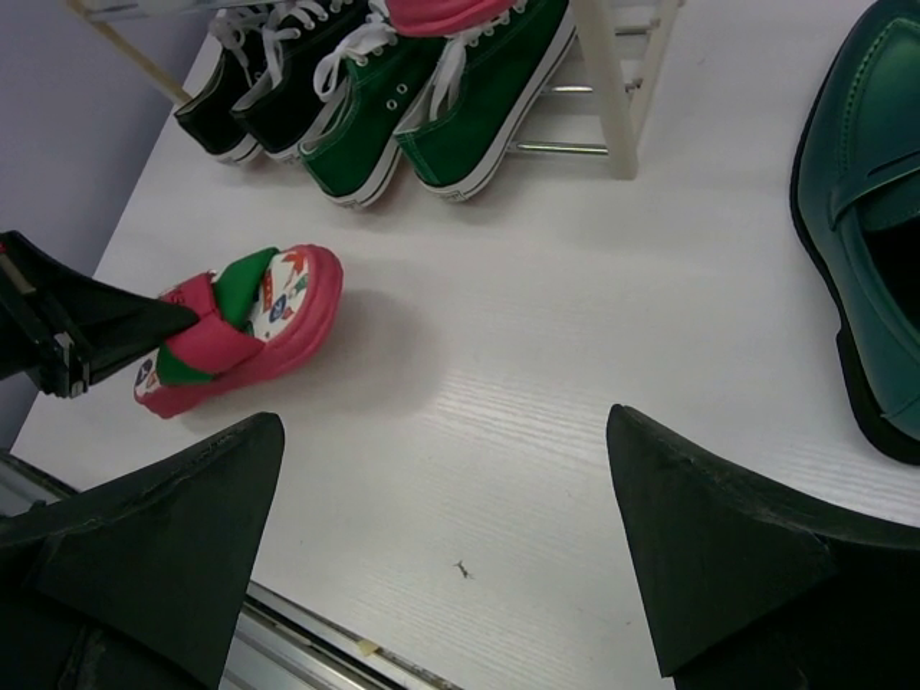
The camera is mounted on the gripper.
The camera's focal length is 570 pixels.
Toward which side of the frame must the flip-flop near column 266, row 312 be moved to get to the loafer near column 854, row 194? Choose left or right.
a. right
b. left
a.
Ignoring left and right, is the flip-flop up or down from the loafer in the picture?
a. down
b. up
a.
